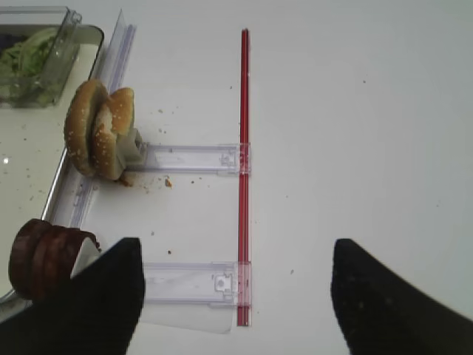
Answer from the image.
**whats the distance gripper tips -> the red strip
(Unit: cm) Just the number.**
22.5

